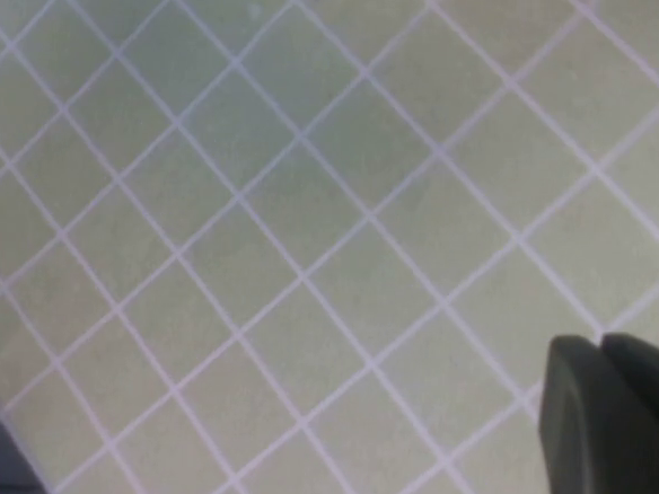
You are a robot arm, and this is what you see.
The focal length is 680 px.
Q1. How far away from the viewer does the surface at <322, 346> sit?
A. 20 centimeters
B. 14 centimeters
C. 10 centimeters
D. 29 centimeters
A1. D

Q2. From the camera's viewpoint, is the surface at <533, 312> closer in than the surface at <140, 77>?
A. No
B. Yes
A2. B

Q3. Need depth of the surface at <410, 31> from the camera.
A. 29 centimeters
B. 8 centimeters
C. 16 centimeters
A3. A

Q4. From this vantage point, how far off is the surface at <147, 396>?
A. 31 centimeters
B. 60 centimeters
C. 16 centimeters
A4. A

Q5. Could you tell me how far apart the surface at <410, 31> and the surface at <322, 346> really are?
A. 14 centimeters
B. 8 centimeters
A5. A

